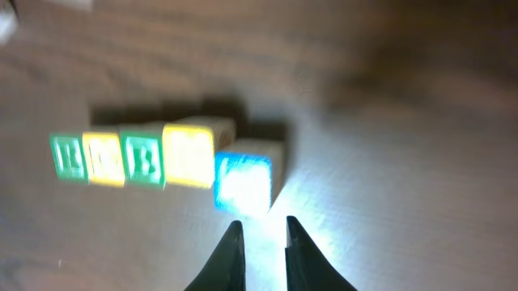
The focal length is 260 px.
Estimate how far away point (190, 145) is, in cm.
13.8
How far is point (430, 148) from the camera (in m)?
0.130
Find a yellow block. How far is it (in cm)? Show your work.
Pixel: (188, 140)
Edges: (188, 125), (188, 185)
Apparent span = 185 − 125 = 60 px
Physical span ≈ 3.3 cm
Depth = focal length × physical span / apparent span = 260 × 3.3 / 60 = 14.3 cm
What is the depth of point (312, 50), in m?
0.137
